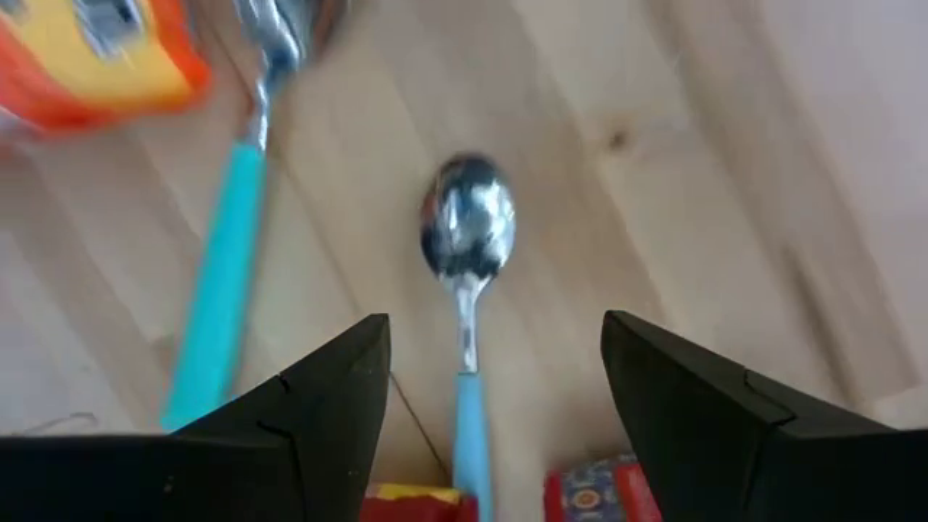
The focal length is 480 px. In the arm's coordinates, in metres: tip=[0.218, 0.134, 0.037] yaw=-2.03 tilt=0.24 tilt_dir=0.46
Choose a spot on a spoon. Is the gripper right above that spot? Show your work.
Spoon: pixel (469, 210)
Where the gripper would land: (523, 281)
Offset right in the picture ≈ -0.016 m
Offset up in the picture ≈ 0.024 m
Picture right, in the arm's axes = (cos(yaw), sin(yaw)) = (cos(-2.03), sin(-2.03)) = (-0.443, -0.896)
Picture up, in the arm's axes = (-sin(yaw), cos(yaw)) = (0.896, -0.443)
Move = offset right × picture right + offset up × picture up = -0.016 × (-0.443, -0.896) + 0.024 × (0.896, -0.443) = (0.029, 0.004) m
New position = tip + move = (0.218, 0.134) + (0.029, 0.004) = (0.247, 0.138) m
Distance to move = √(0.029² + 0.004²) = 0.029 m
Lined up (within 0.02 m)? 0.029 ≥ 0.02, so no
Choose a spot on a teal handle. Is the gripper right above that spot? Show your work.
Teal handle: pixel (208, 361)
Where the gripper would land: (523, 281)
Offset right in the picture ≈ -0.111 m
Offset up in the picture ≈ -0.032 m
Picture right, in the arm's axes = (cos(yaw), sin(yaw)) = (cos(-2.03), sin(-2.03)) = (-0.443, -0.896)
Picture up, in the arm's axes = (-sin(yaw), cos(yaw)) = (0.896, -0.443)
Move = offset right × picture right + offset up × picture up = -0.111 × (-0.443, -0.896) + (-0.032) × (0.896, -0.443) = (0.021, 0.114) m
New position = tip + move = (0.218, 0.134) + (0.021, 0.114) = (0.239, 0.248) m
Distance to move = √(0.021² + 0.114²) = 0.116 m
Lined up (within 0.02 m)? 0.116 ≥ 0.02, so no
